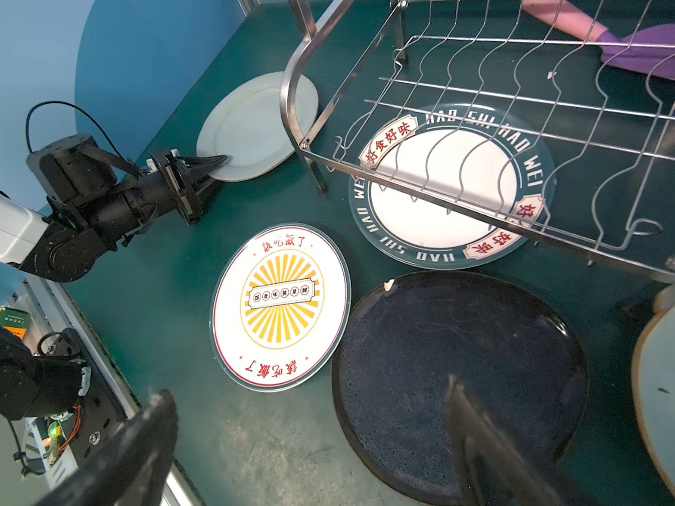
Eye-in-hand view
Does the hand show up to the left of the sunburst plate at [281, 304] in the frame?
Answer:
no
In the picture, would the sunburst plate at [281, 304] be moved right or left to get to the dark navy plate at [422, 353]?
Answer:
right
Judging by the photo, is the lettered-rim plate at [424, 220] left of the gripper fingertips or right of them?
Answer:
right
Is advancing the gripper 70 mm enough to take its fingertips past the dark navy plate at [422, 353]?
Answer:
no
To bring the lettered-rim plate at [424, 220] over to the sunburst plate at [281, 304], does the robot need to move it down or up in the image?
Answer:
down
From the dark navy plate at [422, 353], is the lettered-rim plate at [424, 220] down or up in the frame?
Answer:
up
